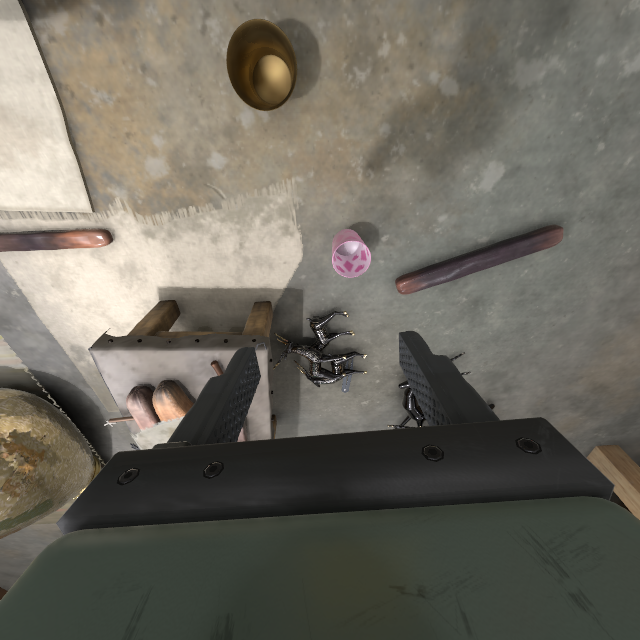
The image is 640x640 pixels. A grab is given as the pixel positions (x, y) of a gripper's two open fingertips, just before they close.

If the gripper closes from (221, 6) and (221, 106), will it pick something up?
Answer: No

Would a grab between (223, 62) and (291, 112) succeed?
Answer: Yes

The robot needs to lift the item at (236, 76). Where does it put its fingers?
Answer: [[240, 104], [291, 36]]

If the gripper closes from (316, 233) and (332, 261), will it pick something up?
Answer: No

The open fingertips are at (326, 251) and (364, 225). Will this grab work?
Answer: Yes

